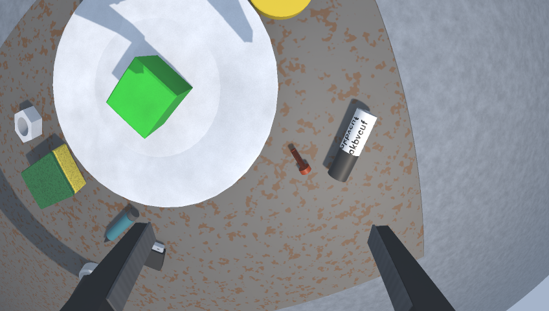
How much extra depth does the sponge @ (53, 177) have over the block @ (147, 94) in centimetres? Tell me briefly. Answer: About 4 centimeters further away.
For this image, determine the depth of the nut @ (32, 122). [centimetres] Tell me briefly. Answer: Maybe 20 centimeters.
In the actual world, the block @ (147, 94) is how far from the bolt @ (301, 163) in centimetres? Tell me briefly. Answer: Approximately 15 centimeters.
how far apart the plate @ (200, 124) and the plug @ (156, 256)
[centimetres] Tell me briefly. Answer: Estimated: 19 centimeters.
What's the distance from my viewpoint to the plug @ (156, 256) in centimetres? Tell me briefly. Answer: Somewhere near 28 centimeters.
